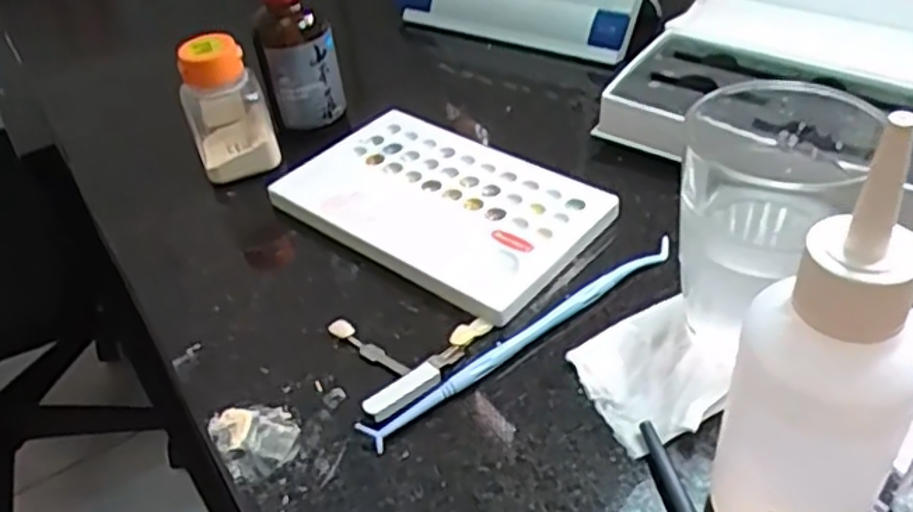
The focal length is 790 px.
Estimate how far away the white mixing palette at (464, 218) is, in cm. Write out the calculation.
Edges: (268, 188), (617, 215)
True span ≈ 17.5 cm
Apparent span = √((617 - 268)² + (215 - 188)²) = 350 px
Depth = focal length · true span / apparent span = 790 · 17.5 / 350 = 39.5 cm
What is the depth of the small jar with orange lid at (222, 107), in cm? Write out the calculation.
Edges: (202, 33), (247, 177)
True span ≈ 8.2 cm
Apparent span = √((247 - 202)² + (177 - 33)²) = 151 px
Depth = focal length · true span / apparent span = 790 · 8.2 / 151 = 42.9 cm
